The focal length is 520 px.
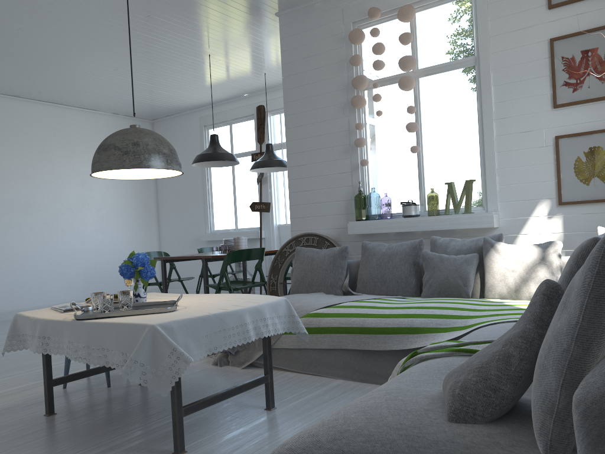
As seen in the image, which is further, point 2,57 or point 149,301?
point 2,57

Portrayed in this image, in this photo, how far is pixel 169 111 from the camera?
10.3 m

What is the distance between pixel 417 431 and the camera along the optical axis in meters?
1.55

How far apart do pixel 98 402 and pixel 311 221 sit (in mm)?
2975

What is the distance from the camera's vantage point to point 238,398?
3673 mm

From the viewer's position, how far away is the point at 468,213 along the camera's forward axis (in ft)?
15.6

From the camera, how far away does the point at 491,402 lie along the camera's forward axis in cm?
154

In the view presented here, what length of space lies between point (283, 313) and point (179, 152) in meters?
7.75

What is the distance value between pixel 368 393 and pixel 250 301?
1.48 m

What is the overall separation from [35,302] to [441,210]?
7.13 metres

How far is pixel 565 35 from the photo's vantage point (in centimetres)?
430

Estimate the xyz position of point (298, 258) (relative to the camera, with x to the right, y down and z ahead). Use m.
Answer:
(-0.04, 0.22, 5.31)

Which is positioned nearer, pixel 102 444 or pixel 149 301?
pixel 102 444

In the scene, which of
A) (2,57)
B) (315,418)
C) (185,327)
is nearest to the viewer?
(185,327)

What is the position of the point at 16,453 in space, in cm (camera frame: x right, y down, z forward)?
(-159, 121, 291)

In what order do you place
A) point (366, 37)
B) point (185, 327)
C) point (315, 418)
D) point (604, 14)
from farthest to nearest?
point (366, 37) > point (604, 14) > point (315, 418) > point (185, 327)

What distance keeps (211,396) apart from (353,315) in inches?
56.0

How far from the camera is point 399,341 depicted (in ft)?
12.1

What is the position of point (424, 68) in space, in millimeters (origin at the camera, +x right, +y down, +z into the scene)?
(1192, -1642, 5116)

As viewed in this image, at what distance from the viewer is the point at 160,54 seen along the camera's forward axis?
7.15 m

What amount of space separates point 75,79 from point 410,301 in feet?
21.3

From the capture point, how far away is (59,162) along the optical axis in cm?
933

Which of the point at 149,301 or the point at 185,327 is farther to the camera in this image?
the point at 149,301
